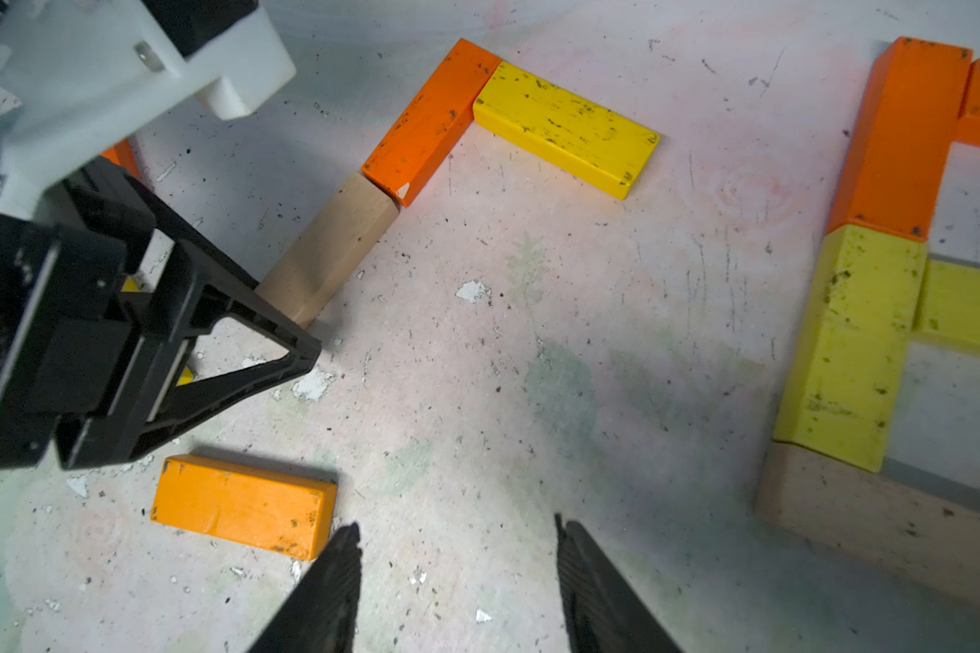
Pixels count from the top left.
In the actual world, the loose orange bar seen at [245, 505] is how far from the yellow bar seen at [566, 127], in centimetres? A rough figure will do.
23 cm.
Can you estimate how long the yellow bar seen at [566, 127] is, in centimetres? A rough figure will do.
9 cm.
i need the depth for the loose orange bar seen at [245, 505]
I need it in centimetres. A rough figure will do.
18 cm.
